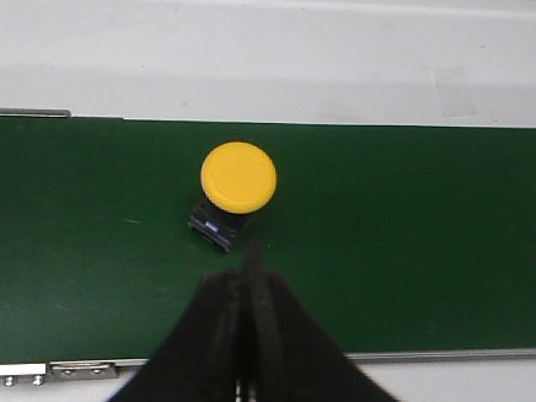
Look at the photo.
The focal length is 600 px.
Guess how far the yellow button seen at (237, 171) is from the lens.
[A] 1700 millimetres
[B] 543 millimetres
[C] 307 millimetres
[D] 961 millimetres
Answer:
C
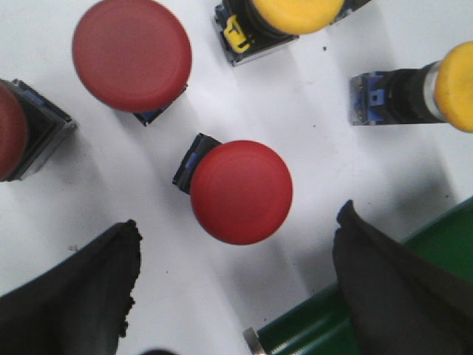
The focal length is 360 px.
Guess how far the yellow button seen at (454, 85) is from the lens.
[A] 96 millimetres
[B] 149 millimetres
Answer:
B
